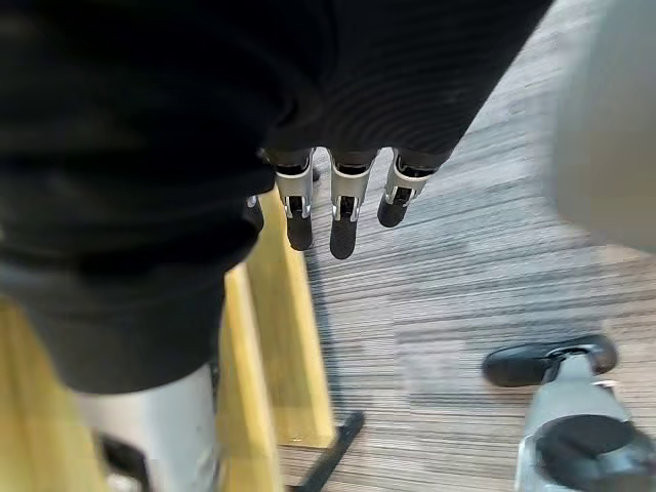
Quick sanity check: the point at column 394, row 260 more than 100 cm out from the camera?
No
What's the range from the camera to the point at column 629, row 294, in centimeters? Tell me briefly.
The point at column 629, row 294 sits 44.1 cm from the camera.
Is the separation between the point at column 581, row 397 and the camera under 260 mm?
No
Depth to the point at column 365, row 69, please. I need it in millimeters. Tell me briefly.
Looking through the camera, the point at column 365, row 69 is about 51 mm away.
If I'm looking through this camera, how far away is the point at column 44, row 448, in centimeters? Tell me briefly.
The distance from the camera to the point at column 44, row 448 is 35.7 cm.
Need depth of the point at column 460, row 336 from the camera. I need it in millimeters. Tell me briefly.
In this image, the depth of the point at column 460, row 336 is roughly 551 mm.
